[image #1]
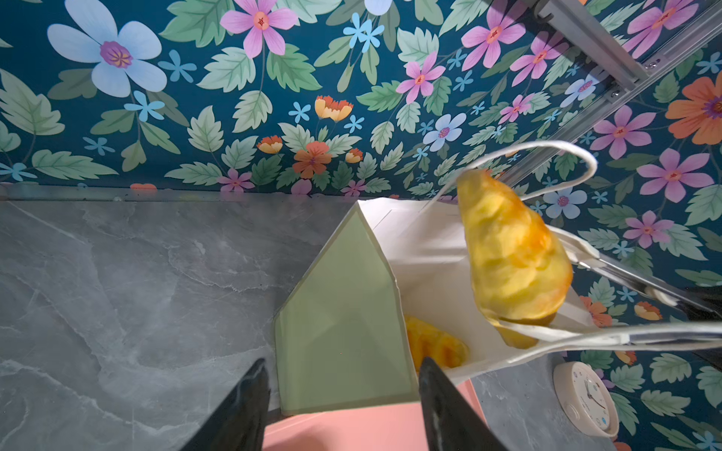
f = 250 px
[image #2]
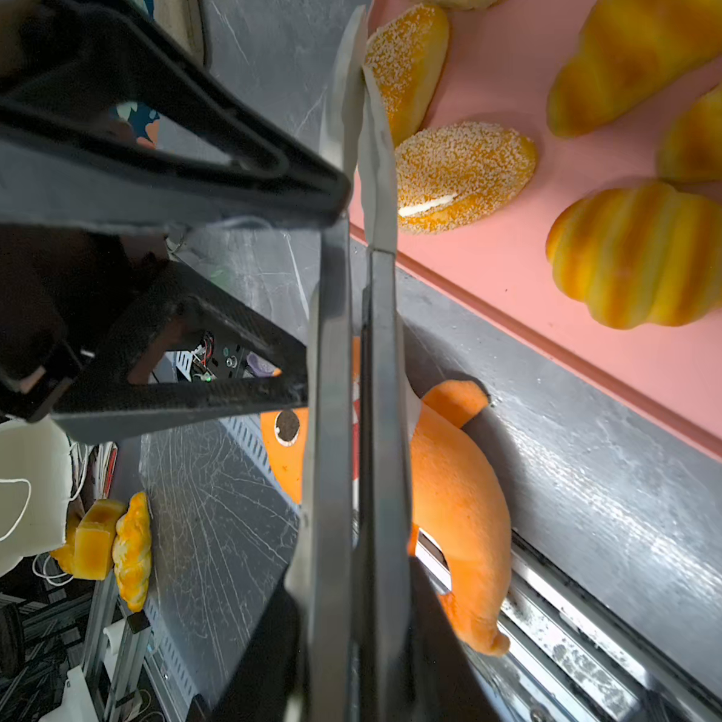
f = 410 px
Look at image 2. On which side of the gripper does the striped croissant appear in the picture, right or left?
Right.
